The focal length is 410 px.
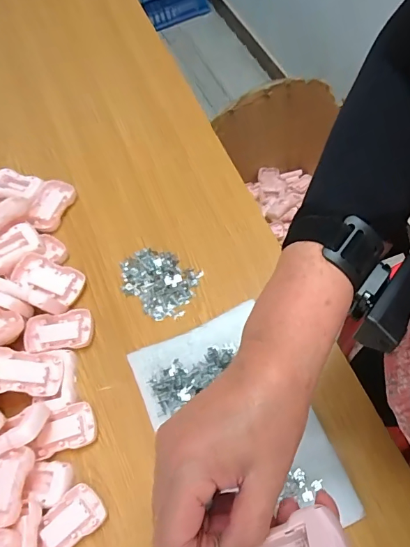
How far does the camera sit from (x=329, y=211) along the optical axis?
0.868 ft

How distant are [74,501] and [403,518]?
0.386 metres

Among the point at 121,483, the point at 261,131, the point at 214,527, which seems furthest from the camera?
the point at 261,131

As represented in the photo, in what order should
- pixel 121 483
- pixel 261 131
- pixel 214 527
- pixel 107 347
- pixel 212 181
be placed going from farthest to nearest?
1. pixel 261 131
2. pixel 212 181
3. pixel 107 347
4. pixel 121 483
5. pixel 214 527

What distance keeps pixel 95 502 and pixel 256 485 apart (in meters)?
0.356

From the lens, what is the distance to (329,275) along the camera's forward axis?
243 millimetres

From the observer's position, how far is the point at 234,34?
2.183 m

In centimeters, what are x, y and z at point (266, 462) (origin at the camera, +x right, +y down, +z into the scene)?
(3.5, 10.4, 20.9)

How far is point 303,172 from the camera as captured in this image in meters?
1.556

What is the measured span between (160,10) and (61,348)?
212.1 centimetres

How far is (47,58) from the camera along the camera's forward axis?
47.21 inches

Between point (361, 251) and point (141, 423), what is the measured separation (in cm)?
41.0

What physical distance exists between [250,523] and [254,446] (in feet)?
0.138

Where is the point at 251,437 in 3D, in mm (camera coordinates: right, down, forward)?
(26, 89, 208)

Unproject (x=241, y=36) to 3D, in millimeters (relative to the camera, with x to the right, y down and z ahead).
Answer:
(219, -1103, 2186)

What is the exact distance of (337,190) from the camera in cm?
27.3

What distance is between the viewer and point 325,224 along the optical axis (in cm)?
26.1

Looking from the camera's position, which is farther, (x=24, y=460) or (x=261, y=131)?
(x=261, y=131)

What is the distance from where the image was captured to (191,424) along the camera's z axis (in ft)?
0.706

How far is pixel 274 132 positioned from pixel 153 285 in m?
0.933

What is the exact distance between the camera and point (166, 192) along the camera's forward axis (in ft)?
2.682

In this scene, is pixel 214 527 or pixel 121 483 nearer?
pixel 214 527
